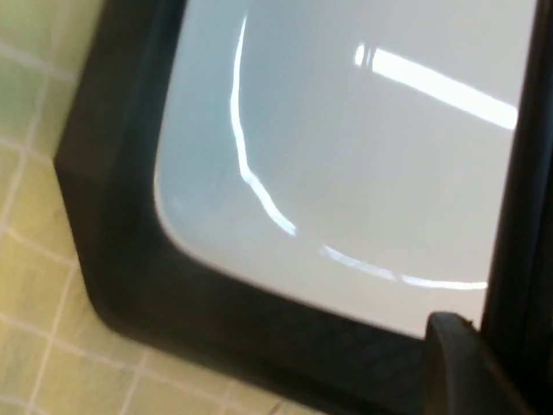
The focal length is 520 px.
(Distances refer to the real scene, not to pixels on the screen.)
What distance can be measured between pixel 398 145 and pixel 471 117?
34mm

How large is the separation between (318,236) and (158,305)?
84mm

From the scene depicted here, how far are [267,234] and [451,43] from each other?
11.9 centimetres

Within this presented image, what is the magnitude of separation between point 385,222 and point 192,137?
0.320ft

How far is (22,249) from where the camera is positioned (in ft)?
0.820

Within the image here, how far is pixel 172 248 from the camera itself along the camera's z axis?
249 millimetres

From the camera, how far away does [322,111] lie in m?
0.239

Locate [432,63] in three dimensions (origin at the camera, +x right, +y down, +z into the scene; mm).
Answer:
(69, -64, 232)

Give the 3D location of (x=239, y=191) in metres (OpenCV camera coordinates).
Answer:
(-0.017, -0.008, 0.246)

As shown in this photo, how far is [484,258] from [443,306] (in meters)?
0.030

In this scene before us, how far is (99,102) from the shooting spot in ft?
0.781

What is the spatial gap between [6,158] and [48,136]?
0.072 feet

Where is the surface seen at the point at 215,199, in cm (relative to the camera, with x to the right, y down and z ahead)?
(-2.9, -0.4, 24.7)

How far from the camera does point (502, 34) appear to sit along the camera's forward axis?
22.7 centimetres

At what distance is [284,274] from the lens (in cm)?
24.8

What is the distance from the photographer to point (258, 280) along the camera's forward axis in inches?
9.78

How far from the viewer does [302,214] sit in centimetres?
24.5

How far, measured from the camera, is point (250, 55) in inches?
9.35
